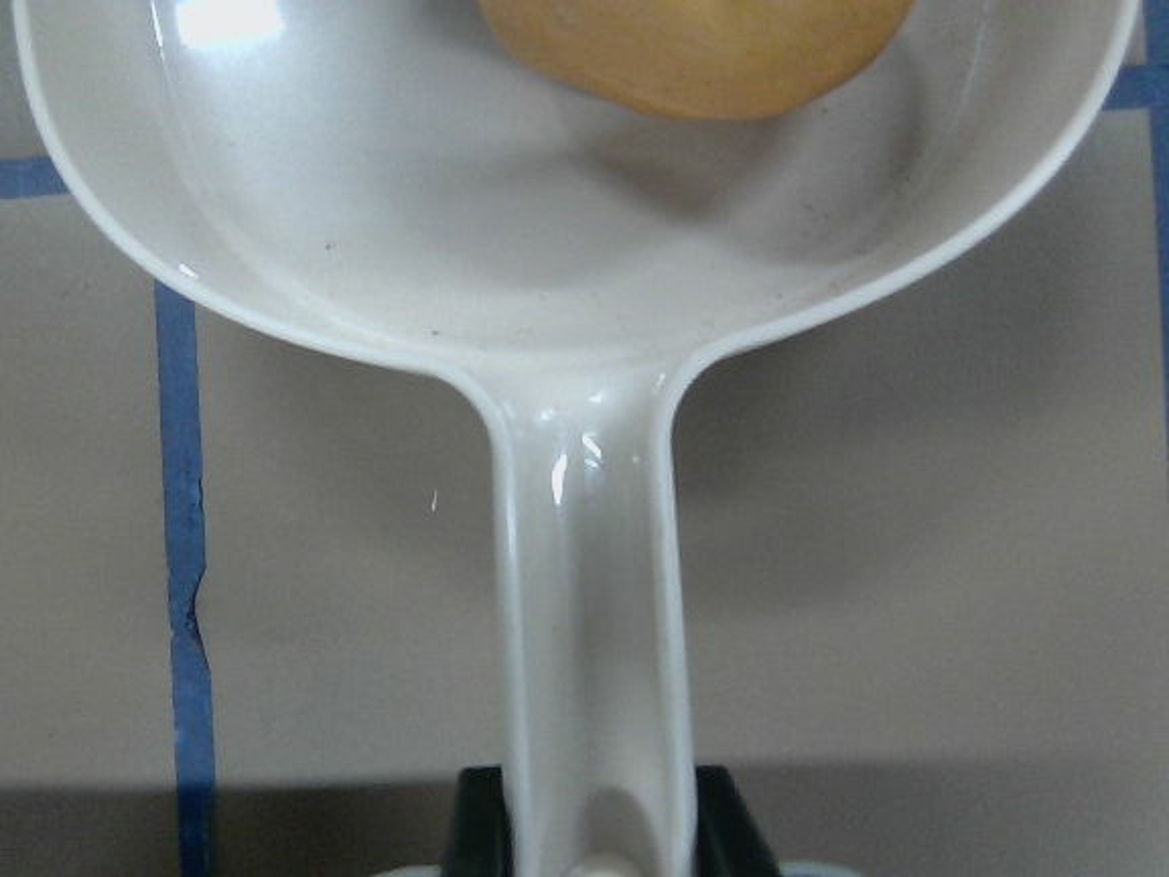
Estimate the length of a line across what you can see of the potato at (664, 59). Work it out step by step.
Physical size ≈ 7.7 cm
Opposite edges: (518, 59), (871, 59)
Size in pixels = 871 - 518 = 353 px
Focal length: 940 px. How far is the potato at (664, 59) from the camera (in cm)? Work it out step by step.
Depth = focal length · physical size / size in pixels = 940 · 7.7 / 353 = 20.5 cm
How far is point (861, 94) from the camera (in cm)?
21.5
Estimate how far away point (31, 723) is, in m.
0.24
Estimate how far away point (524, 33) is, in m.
0.20
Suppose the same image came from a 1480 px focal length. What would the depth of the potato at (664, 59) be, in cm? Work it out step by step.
Depth = focal length · physical size / size in pixels = 1480 · 7.7 / 353 = 32.3 cm
